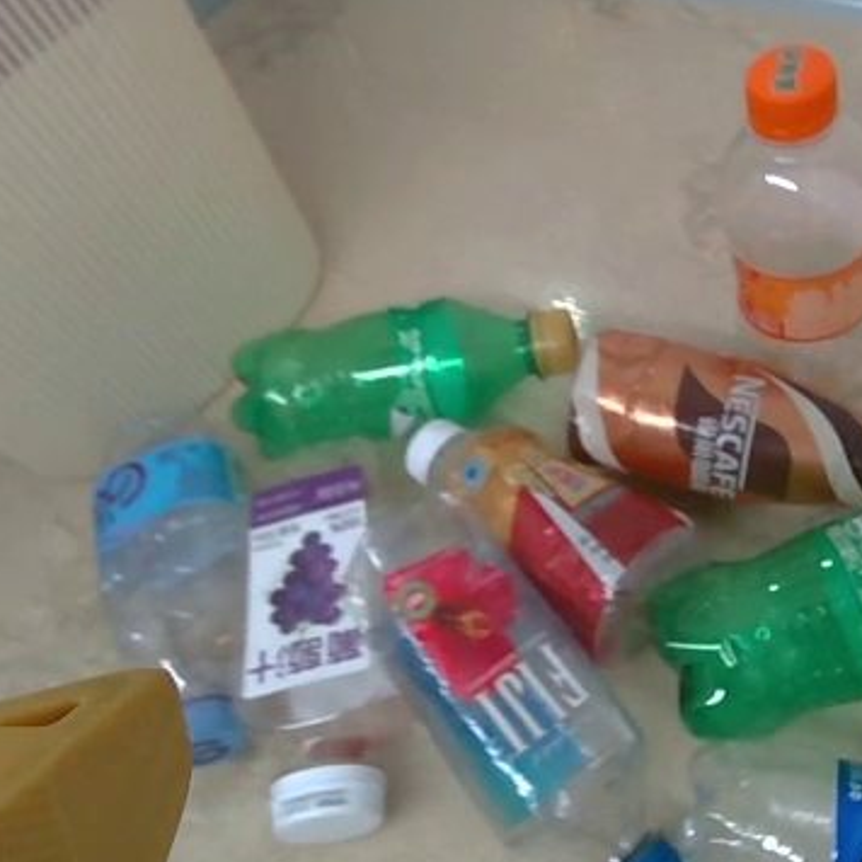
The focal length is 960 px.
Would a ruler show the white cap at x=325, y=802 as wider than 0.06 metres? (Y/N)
N
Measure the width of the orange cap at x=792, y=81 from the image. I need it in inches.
About 1.2 inches, judging by the image.
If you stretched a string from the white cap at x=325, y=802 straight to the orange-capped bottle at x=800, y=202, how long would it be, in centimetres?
That's roughly 27.0 centimetres.
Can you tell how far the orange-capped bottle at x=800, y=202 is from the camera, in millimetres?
It's roughly 336 millimetres from the lens.
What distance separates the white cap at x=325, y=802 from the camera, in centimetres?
The depth is 33.4 centimetres.
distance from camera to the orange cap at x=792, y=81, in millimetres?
Roughly 310 millimetres.
